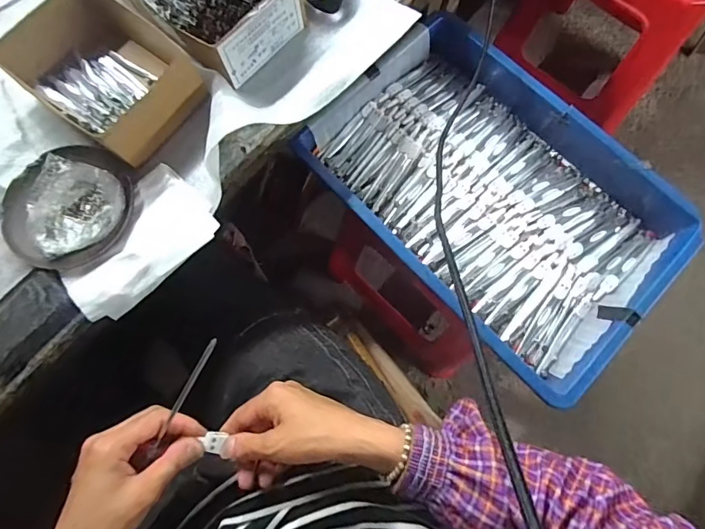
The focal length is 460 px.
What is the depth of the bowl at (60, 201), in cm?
42.9
